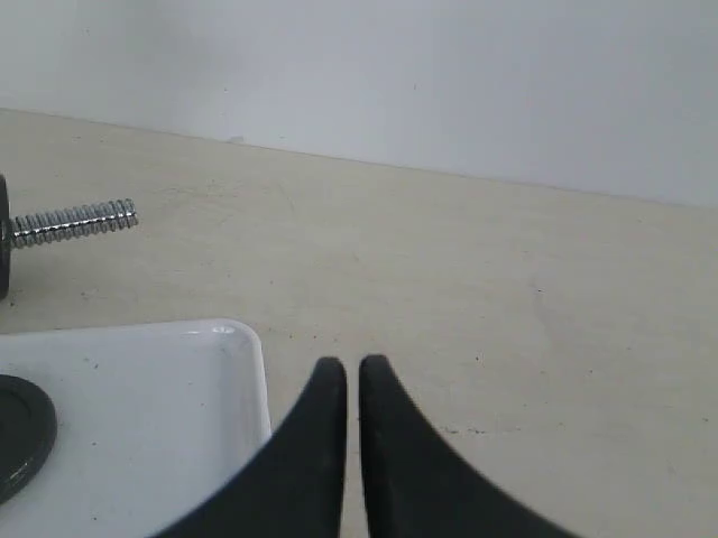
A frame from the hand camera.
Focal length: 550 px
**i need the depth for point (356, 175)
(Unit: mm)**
Point (356, 175) sits about 653 millimeters away.

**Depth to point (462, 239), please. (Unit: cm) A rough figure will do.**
The camera is 55 centimeters from point (462, 239).

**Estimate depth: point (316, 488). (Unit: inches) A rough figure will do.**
Depth: 3 inches.

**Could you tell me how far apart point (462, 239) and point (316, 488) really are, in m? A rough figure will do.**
Roughly 0.49 meters.

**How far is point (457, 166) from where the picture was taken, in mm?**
Depth: 675 millimeters.

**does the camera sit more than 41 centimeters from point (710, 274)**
yes

